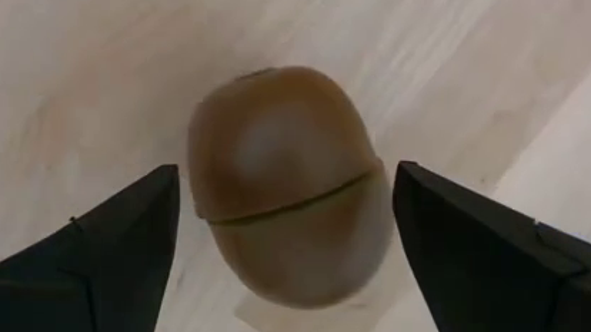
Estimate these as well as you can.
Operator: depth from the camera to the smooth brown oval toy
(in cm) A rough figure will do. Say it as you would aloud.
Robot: Eleven centimetres
